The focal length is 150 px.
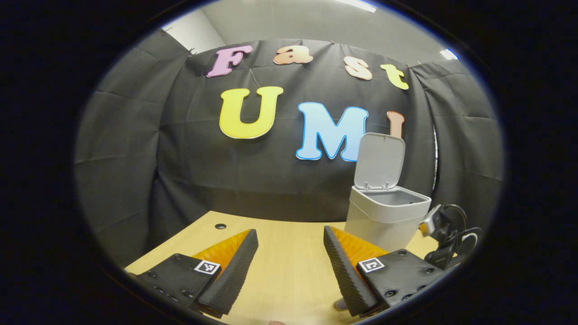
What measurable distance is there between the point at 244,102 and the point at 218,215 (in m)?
0.731

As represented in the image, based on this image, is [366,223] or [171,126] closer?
[366,223]

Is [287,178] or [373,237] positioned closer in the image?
[373,237]

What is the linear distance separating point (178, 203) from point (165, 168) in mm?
283

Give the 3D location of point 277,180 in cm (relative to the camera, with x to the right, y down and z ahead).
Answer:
(-5.3, 7.6, 71.2)

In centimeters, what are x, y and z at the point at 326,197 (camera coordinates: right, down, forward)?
(20.3, 18.4, 71.6)

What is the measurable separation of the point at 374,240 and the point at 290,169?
520 mm

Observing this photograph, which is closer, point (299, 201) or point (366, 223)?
point (366, 223)

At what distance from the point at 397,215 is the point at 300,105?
66.9cm

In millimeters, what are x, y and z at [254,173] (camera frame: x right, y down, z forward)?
(-165, 36, 711)

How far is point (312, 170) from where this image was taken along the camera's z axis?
709 millimetres

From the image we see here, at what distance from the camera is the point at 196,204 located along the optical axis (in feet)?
2.410

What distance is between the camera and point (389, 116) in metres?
0.649

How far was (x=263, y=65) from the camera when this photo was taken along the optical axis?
66.9 centimetres

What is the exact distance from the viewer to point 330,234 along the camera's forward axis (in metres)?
0.123

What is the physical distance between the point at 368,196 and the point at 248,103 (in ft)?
2.463

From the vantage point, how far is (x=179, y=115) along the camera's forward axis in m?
0.690

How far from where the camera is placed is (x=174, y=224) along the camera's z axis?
741 millimetres

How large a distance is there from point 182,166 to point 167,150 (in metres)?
0.194

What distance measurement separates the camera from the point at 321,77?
0.667 m

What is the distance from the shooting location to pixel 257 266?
36.1 cm
